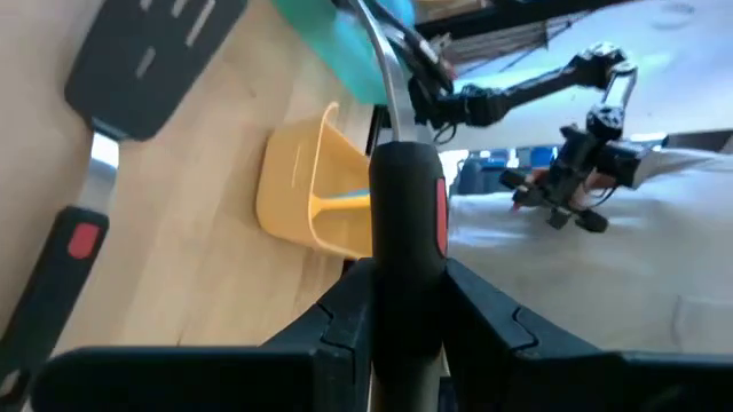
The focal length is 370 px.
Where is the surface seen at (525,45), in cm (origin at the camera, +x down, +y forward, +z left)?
(-159.0, 354.8, -149.6)

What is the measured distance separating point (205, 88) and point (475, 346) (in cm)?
33.6

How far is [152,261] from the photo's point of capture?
28.6 cm

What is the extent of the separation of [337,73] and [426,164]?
476mm

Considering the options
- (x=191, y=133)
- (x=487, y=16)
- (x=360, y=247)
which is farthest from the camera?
(x=487, y=16)

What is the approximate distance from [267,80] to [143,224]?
205 mm

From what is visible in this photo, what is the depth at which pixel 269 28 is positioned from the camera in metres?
0.407

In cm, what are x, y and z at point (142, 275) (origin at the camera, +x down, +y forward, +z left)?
(4.9, 27.9, 17.2)

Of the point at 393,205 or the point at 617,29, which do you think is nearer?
the point at 393,205

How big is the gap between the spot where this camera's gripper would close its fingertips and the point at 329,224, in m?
0.392

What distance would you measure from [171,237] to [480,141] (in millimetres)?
3465

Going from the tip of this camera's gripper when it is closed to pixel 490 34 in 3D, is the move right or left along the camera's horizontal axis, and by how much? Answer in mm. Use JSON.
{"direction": "right", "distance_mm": 197}

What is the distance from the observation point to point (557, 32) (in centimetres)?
330.5

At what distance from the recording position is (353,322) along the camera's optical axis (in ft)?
0.221

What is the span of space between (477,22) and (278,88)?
38.5cm

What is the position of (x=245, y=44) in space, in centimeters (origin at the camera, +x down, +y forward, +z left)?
(-16.9, 37.5, 12.7)

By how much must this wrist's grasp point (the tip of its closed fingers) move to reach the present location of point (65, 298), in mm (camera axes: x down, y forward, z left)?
(33, 108, 190)

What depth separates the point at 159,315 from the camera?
290 millimetres

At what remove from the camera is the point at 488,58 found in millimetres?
3702

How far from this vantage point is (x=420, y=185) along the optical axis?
0.088m

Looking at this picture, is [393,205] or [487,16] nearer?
[393,205]

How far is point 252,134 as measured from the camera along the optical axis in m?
0.383

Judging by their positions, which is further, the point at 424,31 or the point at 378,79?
the point at 424,31

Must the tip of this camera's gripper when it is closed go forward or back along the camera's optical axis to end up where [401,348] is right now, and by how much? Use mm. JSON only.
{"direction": "back", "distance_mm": 21}

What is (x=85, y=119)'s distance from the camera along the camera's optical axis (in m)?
0.245

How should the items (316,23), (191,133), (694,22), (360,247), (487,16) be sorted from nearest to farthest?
(191,133) < (316,23) < (360,247) < (487,16) < (694,22)

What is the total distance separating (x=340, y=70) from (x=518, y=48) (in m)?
3.675
